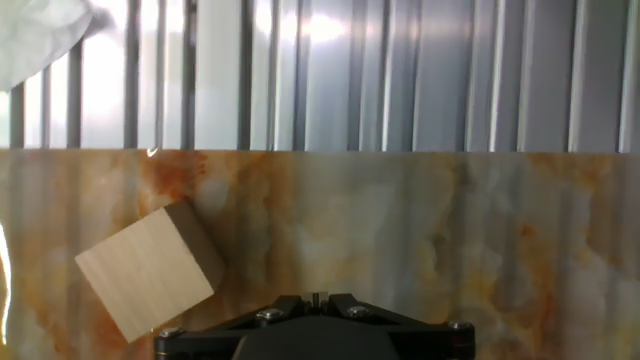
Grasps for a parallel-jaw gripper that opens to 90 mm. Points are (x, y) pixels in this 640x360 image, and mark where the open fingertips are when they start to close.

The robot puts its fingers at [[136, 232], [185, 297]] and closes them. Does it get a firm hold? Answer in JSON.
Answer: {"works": false, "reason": "too_narrow"}

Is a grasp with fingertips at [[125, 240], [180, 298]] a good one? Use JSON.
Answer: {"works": false, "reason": "too_narrow"}

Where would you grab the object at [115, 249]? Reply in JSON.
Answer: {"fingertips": [[124, 215], [196, 314]]}

